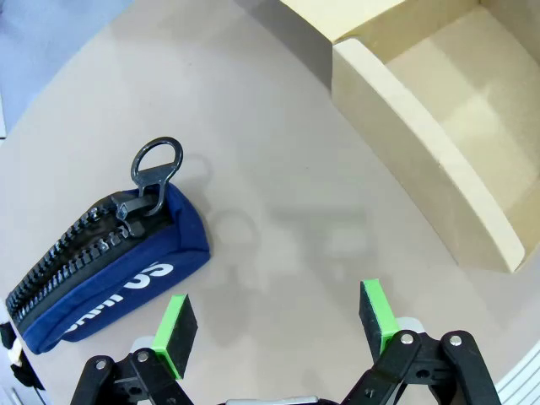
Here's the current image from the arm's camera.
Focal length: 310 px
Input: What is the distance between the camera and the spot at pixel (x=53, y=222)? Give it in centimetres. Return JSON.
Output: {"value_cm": 29.0}
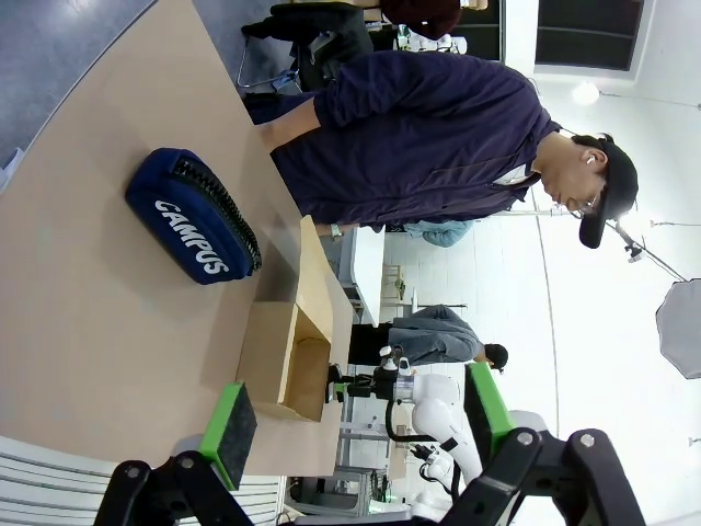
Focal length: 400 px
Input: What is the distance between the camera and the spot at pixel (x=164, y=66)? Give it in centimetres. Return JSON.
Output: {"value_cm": 43.8}
